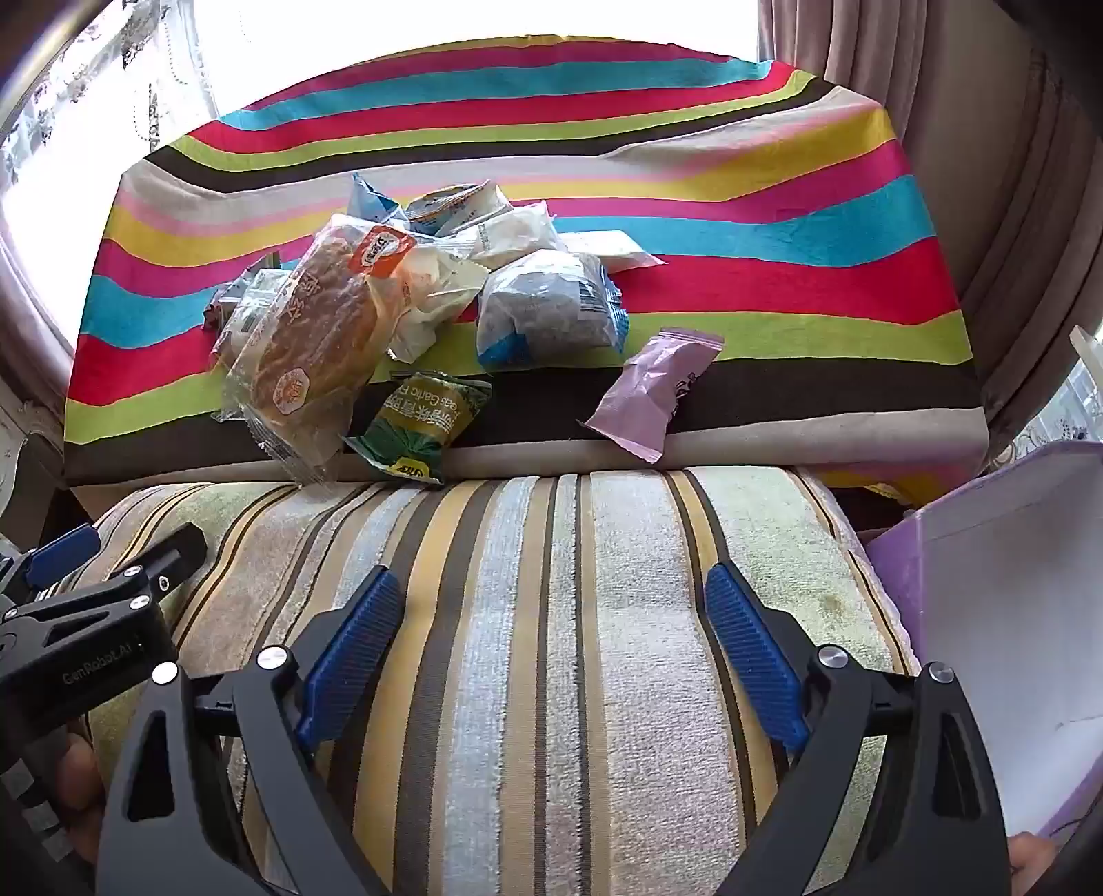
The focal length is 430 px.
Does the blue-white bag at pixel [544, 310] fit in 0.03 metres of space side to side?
no
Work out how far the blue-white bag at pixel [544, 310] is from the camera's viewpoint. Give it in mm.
~188 millimetres
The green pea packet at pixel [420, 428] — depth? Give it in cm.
~17.5 centimetres
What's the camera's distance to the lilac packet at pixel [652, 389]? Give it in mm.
~177 millimetres
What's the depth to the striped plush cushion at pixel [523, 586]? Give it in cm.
~11.5 centimetres
